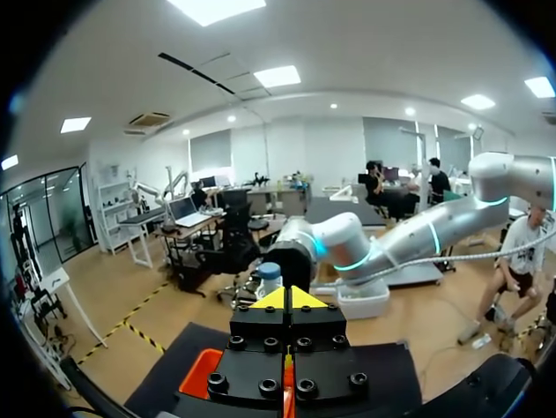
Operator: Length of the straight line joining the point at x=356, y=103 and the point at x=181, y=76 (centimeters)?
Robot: 329 cm
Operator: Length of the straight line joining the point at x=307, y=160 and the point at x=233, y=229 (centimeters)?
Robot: 359 cm
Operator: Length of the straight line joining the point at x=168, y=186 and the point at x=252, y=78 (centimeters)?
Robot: 210 cm
